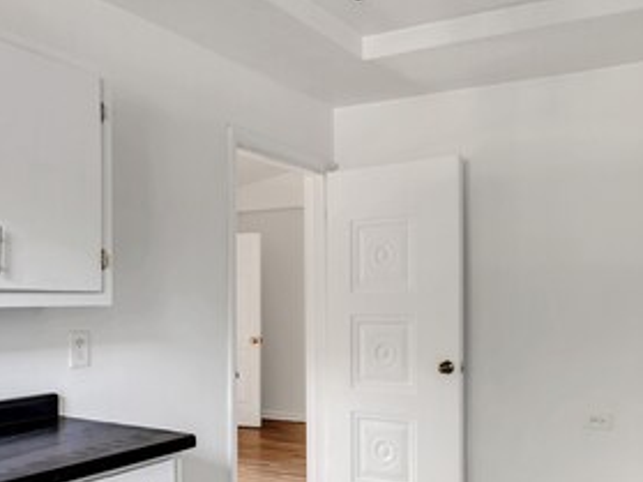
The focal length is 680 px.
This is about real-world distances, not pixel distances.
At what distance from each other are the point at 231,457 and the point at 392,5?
6.89 feet

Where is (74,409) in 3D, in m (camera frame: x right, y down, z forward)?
(-0.86, 0.60, 2.42)

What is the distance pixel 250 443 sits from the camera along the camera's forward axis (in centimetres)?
589

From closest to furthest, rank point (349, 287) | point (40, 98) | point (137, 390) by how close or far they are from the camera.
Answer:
point (40, 98)
point (137, 390)
point (349, 287)

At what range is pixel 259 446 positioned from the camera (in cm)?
579

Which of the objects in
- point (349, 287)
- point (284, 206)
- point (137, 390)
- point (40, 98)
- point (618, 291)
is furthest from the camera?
point (284, 206)

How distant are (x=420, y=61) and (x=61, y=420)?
2198mm

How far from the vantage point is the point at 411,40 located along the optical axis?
3.13 meters

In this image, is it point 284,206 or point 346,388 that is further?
point 284,206

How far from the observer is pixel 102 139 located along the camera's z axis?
7.48ft

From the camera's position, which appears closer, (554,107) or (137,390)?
(137,390)

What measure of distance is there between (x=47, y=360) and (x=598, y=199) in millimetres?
2535

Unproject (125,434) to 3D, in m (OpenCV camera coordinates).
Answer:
(-0.59, 0.60, 2.09)

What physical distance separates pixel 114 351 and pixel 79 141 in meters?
0.82

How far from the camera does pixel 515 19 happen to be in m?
2.88

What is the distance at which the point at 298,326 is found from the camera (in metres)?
6.93

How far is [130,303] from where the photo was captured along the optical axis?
2678 mm

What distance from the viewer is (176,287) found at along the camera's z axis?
113 inches

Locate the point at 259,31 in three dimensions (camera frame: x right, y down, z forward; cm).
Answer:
(-25, -86, 293)

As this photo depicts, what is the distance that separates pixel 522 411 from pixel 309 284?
1.37 metres

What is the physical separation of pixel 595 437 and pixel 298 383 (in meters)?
4.03

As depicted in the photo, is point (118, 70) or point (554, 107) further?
point (554, 107)

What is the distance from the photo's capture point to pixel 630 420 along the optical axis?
10.2ft
